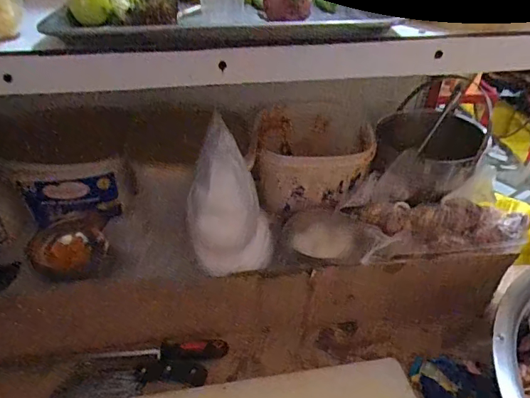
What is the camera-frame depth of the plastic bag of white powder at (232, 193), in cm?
64.1
